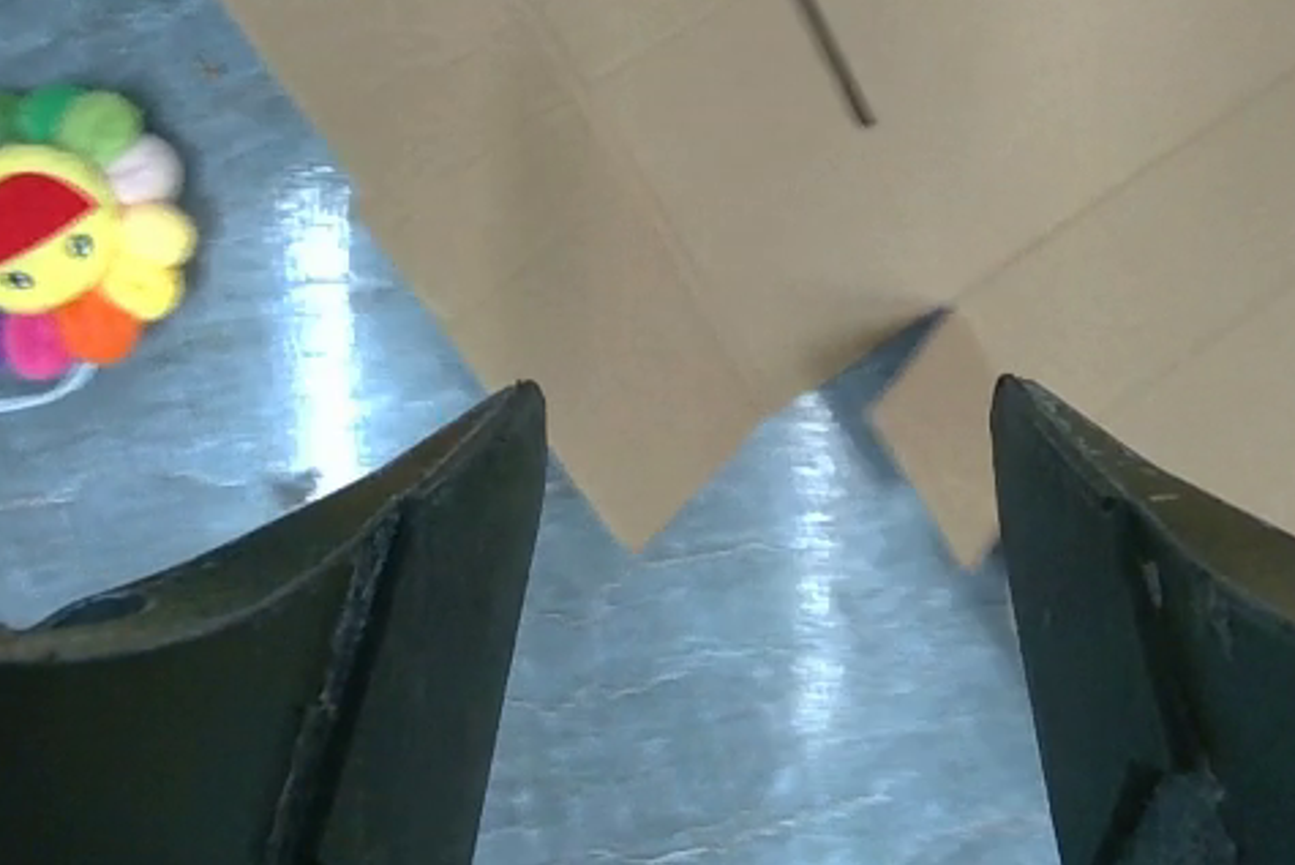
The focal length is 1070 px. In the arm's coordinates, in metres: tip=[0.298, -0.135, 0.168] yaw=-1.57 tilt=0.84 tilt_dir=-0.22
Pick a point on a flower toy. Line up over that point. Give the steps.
Flower toy: pixel (39, 227)
Where the gripper would land: (642, 306)
Error right in the image ≈ -0.143 m
Error up in the image ≈ 0.024 m
Image right, in the arm's axes = (cos(yaw), sin(yaw)) = (cos(-1.57), sin(-1.57)) = (0.001, -1.000)
Image up, in the arm's axes = (-sin(yaw), cos(yaw)) = (1.000, 0.001)
Move = error right · image right + error up · image up = -0.143 · (0.001, -1.000) + 0.024 · (1.000, 0.001) = (0.024, 0.143) m
Goal = tip + move = (0.298, -0.135) + (0.024, 0.143) = (0.322, 0.008) m
Distance to move = √(0.024² + 0.143²) = 0.145 m
Already lined up (within 0.02 m)? 0.145 ≥ 0.02, so no
